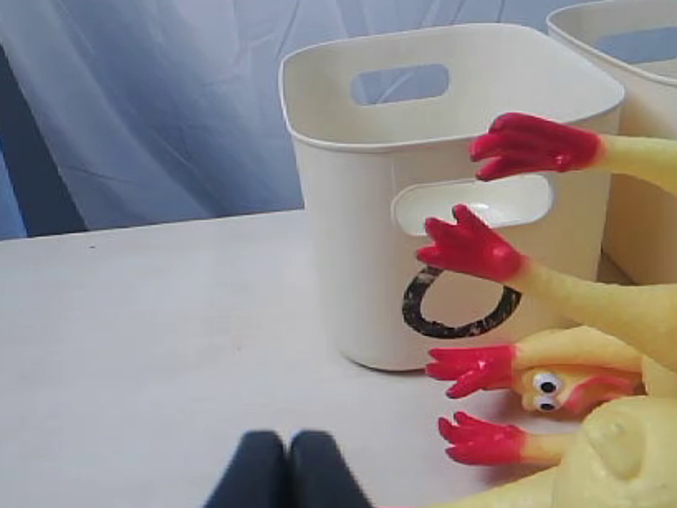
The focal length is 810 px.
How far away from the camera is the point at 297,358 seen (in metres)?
0.499

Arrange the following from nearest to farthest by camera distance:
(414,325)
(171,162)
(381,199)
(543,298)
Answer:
(543,298), (381,199), (414,325), (171,162)

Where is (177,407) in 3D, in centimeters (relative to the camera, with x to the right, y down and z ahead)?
(-9.2, 8.8, 46.1)

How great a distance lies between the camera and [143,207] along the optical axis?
98.9 centimetres

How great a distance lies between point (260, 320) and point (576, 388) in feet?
0.693

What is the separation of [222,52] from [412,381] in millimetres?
460

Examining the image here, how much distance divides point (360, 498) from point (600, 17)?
2.039ft

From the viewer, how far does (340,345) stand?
1.617ft

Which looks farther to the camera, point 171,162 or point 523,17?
point 171,162

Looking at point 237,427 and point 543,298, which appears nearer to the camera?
point 543,298

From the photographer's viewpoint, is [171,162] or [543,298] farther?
[171,162]

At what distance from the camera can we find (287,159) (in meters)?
0.856

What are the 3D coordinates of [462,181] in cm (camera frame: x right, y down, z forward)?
(6.4, -3.7, 42.6)

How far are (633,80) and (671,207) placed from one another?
7.5 centimetres

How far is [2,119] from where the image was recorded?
0.940m

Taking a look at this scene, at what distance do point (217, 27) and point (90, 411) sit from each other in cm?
45.2

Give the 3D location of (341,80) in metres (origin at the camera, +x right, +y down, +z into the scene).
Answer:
(0.002, -0.132, 0.623)

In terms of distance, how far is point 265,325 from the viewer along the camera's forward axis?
535 mm

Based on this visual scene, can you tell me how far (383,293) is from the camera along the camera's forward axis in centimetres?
45.3

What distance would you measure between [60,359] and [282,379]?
0.151 meters

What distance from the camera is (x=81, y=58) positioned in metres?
0.885

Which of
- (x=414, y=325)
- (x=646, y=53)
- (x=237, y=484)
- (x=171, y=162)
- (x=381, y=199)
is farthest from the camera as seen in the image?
(x=171, y=162)

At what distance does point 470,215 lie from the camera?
0.326 meters
